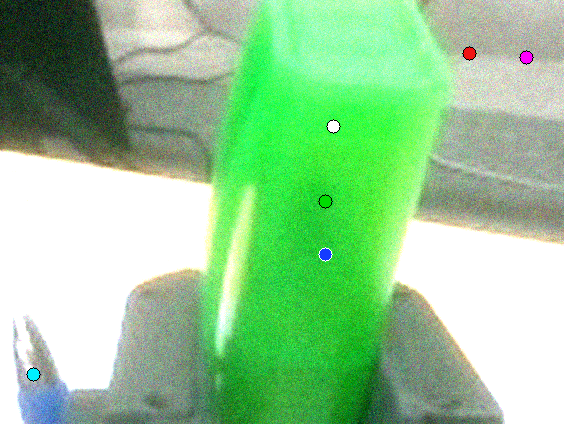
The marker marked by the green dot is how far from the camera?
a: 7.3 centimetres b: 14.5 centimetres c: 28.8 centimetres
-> a
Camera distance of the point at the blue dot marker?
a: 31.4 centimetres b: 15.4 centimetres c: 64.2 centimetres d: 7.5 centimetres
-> d
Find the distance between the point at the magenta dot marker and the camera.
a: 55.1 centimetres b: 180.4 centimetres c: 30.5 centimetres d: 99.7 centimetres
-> b
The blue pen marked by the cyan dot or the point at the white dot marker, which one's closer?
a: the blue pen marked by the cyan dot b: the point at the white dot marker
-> b
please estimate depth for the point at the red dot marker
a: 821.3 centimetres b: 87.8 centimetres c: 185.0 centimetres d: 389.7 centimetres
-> c
